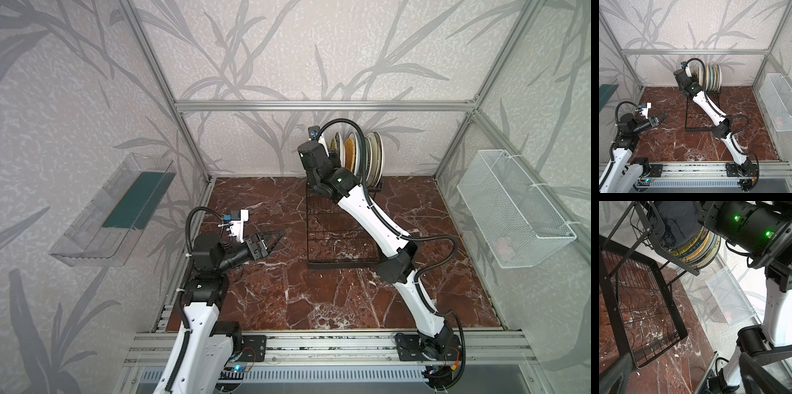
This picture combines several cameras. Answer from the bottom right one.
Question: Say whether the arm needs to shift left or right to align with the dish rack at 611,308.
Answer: left

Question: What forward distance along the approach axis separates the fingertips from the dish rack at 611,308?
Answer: 189 millimetres

